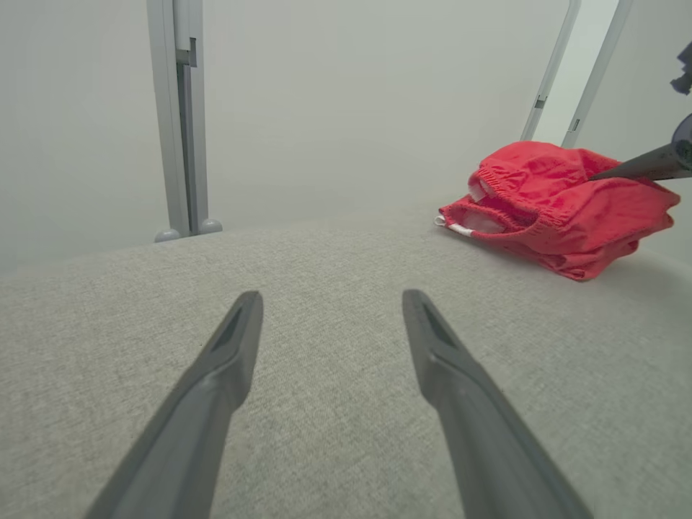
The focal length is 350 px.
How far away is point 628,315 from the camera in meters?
0.256

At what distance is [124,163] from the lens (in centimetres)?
46.4

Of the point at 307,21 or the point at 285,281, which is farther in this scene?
the point at 307,21

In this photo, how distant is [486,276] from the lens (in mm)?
274

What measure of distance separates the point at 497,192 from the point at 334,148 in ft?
1.359

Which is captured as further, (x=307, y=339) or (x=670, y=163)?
(x=670, y=163)

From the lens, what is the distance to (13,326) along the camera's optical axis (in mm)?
170

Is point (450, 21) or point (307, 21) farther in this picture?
point (450, 21)

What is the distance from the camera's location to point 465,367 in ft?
0.254

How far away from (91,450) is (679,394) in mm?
276

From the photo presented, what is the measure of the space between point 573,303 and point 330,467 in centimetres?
21.4

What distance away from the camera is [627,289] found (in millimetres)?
296

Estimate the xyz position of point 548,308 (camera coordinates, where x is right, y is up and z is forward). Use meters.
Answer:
(0.135, -0.033, 0.243)

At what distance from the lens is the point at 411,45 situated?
26.74 inches

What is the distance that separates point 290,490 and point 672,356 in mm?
245

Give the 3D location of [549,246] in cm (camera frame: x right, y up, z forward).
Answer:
(17.8, 1.1, 31.5)

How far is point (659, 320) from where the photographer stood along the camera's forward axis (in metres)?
0.258
